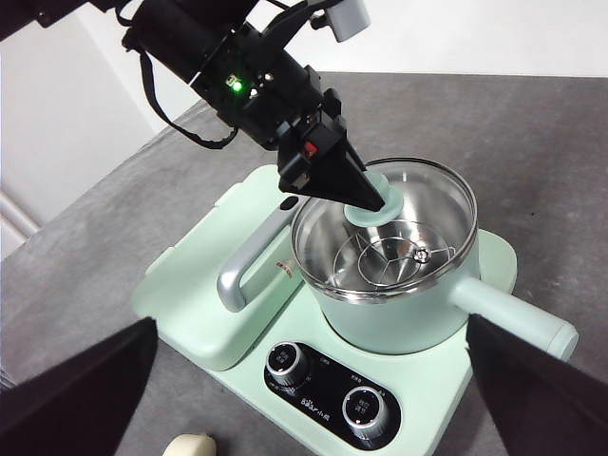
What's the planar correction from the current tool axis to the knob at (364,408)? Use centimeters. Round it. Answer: right: 4 cm; down: 17 cm
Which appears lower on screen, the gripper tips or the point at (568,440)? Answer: the point at (568,440)
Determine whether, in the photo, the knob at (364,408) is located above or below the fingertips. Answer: below
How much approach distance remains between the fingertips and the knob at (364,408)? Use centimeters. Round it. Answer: 15 cm
